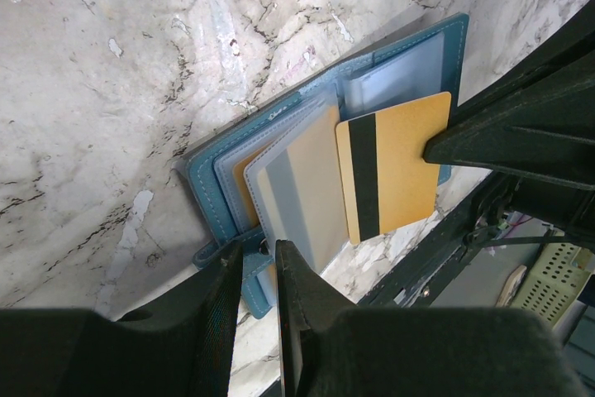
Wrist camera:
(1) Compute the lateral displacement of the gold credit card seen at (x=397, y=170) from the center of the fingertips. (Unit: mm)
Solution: 70 to the right
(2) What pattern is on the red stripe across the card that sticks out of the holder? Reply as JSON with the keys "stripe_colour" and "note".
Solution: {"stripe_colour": "black", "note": "The stripe is not red; it is plain black with no visible pattern."}
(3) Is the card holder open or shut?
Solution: Open
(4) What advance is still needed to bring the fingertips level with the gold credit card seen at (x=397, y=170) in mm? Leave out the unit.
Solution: 48
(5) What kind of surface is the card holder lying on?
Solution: It is lying on a pale, marble-patterned surface with dark veins and some worn patches.
